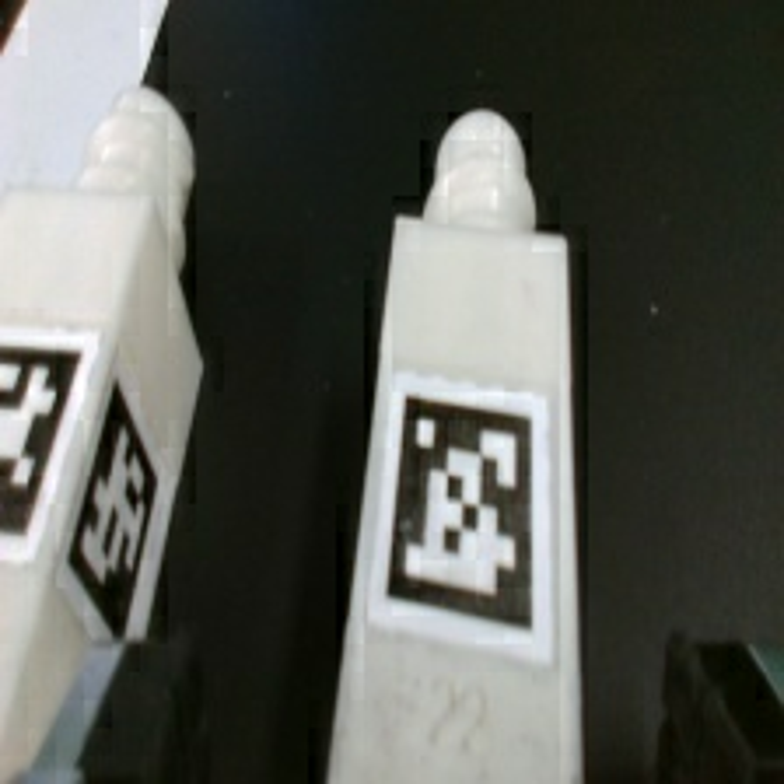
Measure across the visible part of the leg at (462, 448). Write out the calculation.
Real size ~ 2.9 cm
Edge pixels: (372, 448), (572, 448)
Apparent size = 572 - 372 = 200 px
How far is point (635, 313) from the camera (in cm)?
12.7
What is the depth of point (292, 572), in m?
0.11
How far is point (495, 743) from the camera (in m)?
0.07
